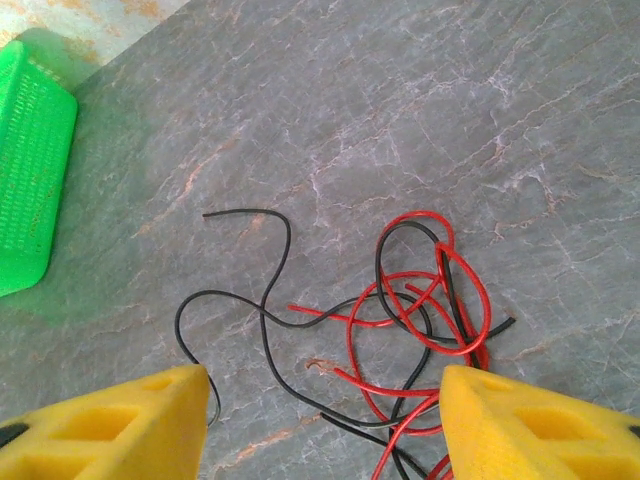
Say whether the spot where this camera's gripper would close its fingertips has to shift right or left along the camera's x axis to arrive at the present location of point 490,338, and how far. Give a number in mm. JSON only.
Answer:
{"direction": "right", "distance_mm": 92}

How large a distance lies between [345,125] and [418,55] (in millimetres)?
75

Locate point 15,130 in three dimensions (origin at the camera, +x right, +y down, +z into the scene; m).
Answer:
(-0.396, -0.136, 0.497)

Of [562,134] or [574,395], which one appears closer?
[574,395]

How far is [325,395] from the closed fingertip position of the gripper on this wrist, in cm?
18.2

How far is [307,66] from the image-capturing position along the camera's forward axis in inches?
13.96

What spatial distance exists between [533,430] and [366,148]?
247 millimetres

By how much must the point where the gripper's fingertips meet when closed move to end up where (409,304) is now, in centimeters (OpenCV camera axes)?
(5.3, 0.7, 15.3)

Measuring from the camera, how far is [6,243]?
18.37 inches

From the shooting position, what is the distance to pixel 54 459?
0.06 metres

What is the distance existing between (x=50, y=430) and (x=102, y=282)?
0.43m

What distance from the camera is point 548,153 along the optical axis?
0.741 ft

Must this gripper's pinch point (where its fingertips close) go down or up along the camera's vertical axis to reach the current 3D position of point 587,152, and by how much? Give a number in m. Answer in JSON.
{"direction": "up", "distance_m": 0.082}

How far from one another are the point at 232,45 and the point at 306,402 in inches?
14.66

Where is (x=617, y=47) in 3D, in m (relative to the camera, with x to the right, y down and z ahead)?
(0.167, -0.108, 0.221)

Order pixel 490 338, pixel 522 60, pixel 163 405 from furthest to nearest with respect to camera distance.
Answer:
pixel 522 60, pixel 490 338, pixel 163 405

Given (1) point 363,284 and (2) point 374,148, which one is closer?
(1) point 363,284

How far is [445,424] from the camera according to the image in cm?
9.1

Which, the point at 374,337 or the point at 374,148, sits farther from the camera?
the point at 374,148

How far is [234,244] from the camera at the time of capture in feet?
1.13

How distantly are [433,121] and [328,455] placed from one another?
23.3 centimetres

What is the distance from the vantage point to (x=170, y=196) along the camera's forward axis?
41.4 cm

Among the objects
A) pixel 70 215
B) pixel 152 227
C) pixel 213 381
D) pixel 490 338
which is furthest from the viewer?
pixel 70 215

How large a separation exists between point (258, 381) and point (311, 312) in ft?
0.23

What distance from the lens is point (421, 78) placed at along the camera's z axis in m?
0.29

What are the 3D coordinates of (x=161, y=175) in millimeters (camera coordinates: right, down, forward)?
(-181, -68, 434)

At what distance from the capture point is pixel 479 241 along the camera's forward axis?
0.767ft
